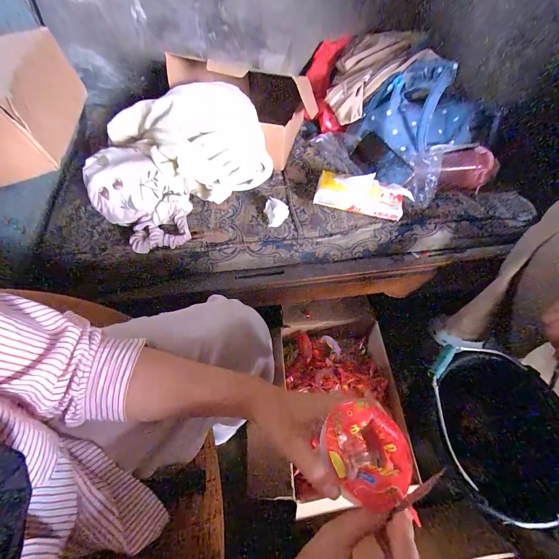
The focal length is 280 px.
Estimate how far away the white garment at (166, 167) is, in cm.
55.0
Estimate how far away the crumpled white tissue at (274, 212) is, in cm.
56.1
